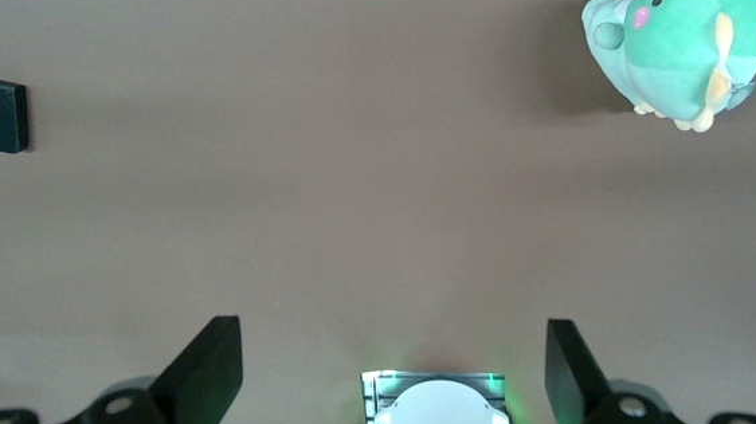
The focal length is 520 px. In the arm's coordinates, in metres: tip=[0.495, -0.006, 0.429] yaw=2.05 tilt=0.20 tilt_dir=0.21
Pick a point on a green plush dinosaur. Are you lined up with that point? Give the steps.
Green plush dinosaur: at (681, 46)
Spot straight below the gripper: (439, 77)
Error right in the image ≈ 0.183 m
Error up in the image ≈ 0.058 m
Image right, in the arm's axes = (cos(yaw), sin(yaw)) = (cos(2.05), sin(2.05)) = (-0.461, 0.887)
Image up, in the arm's axes = (-sin(yaw), cos(yaw)) = (-0.887, -0.461)
Move = error right * image right + error up * image up = 0.183 * (-0.461, 0.887) + 0.058 * (-0.887, -0.461) = (-0.136, 0.136) m
Goal = tip + move = (0.495, -0.006) + (-0.136, 0.136) = (0.359, 0.130) m
Distance to move = sqrt((-0.136)^2 + 0.136^2) = 0.192 m
Lined up (within 0.02 m)? 0.192 >= 0.02, so no
